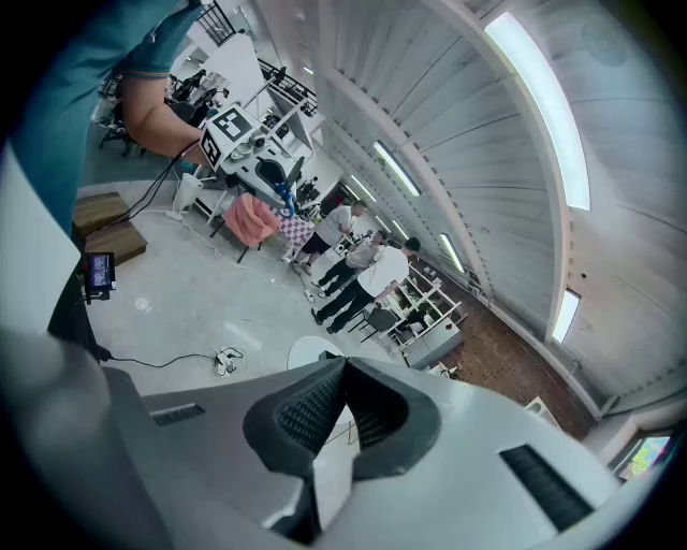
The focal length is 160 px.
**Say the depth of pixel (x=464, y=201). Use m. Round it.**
2.9 metres.

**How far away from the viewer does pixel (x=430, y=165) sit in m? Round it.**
2.9 metres.

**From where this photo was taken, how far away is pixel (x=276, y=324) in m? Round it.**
2.2 metres.

